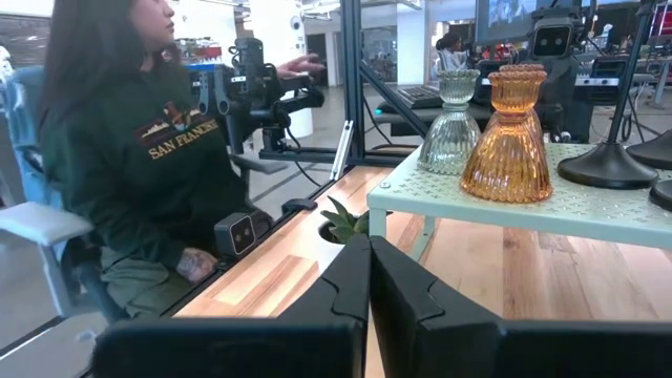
What's the depth to the spot at (x=569, y=268), in cm?
40
What's the depth to the spot at (x=436, y=270), in cm?
41
What's the depth to the spot at (x=424, y=151), in cm?
34
What's the depth to the spot at (x=379, y=305), in cm?
8
What's the depth to the spot at (x=457, y=164), in cm?
32
What's the depth to the spot at (x=499, y=258), in cm?
42
Find the distance between the spot at (x=394, y=223) and the camera. Use cm.
53
